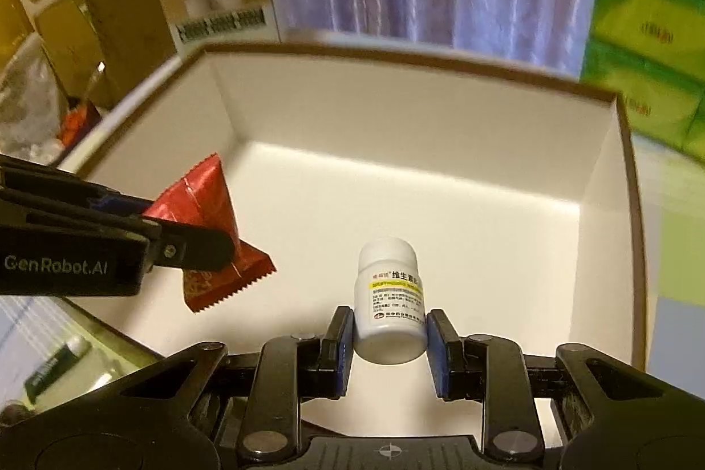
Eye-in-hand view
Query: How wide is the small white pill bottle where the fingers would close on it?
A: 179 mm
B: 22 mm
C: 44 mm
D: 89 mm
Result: B: 22 mm
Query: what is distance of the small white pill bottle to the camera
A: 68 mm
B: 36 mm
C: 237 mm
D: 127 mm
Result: D: 127 mm
